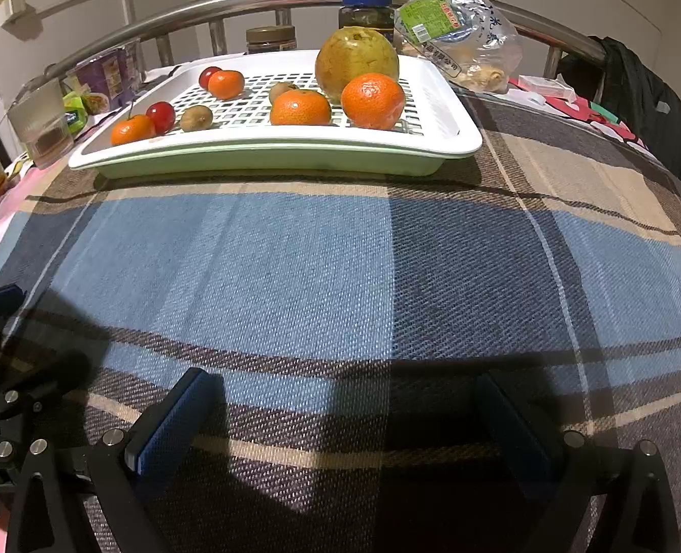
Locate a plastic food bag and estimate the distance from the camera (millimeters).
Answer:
(451, 39), 295 millimeters

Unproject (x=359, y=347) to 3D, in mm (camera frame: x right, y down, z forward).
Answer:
(7, 28, 120)

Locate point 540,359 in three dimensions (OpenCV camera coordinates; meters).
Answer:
(0.088, 0.036, 0.114)

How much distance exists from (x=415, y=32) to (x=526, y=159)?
0.809 feet

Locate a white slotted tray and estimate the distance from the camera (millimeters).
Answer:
(461, 110), 190 millimeters

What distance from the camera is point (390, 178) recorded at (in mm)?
188

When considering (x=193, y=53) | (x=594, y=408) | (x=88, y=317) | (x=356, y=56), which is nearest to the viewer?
(x=594, y=408)

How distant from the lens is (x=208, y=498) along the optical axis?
0.081 meters

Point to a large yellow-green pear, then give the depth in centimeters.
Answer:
(357, 62), 19.7 centimeters

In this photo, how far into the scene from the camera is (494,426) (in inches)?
3.39

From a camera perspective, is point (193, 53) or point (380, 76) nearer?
point (380, 76)

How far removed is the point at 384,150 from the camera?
0.503 ft

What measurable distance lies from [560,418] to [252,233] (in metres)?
0.172

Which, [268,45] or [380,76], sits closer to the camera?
[380,76]

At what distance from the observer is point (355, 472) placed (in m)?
0.090

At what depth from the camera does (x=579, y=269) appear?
0.144 meters

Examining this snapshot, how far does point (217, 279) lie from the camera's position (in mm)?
141

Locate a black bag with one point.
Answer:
(649,105)

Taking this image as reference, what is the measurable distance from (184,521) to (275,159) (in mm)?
188

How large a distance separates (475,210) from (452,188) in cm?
2.3

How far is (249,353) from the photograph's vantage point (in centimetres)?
11.8
